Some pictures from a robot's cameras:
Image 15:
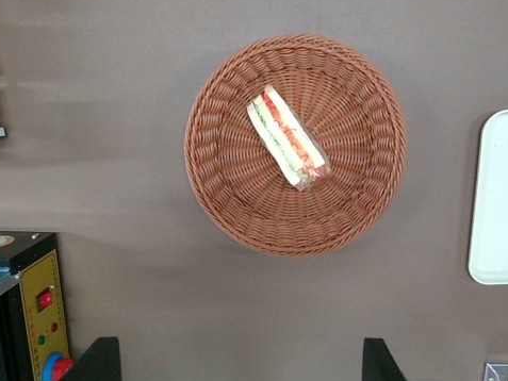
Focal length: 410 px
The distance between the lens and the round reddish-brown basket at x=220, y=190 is 59cm.
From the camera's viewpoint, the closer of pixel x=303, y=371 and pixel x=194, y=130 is pixel x=194, y=130.
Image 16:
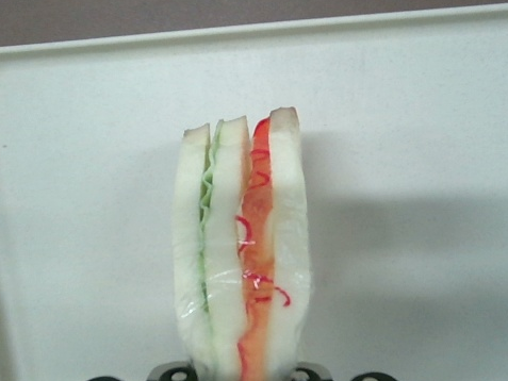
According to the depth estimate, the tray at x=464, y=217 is 22cm from the camera.
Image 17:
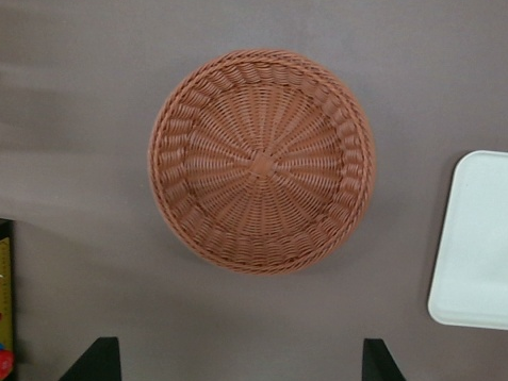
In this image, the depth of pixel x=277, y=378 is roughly 66cm.
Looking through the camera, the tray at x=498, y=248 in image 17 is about 58cm away.
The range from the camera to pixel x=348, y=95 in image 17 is 50cm.
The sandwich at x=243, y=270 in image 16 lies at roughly 12cm from the camera.
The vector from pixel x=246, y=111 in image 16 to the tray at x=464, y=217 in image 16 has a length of 13cm.
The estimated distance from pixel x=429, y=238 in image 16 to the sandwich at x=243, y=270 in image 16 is 14cm.
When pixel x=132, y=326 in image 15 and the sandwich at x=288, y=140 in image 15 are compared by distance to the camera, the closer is the sandwich at x=288, y=140 in image 15.
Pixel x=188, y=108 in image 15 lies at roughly 60cm from the camera.
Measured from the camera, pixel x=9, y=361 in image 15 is 55cm away.
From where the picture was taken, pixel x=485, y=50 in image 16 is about 21cm away.
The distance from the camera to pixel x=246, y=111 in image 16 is 23cm.
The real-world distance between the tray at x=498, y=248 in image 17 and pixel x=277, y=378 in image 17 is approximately 40cm.
